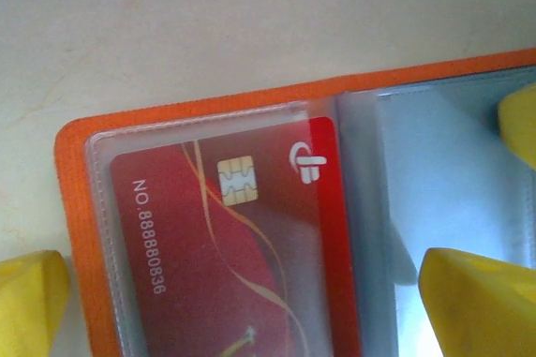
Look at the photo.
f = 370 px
The left/right displacement of the orange card holder located at x=77, y=188 relative to the tool tip is 4.2 centimetres left.
For a straight-on approach to the red credit card located at x=245, y=254, shift the end effector 0.1 centimetres right and 0.5 centimetres up.
To be aimed dead at the orange card holder located at x=77, y=188, I should move in my camera view up.
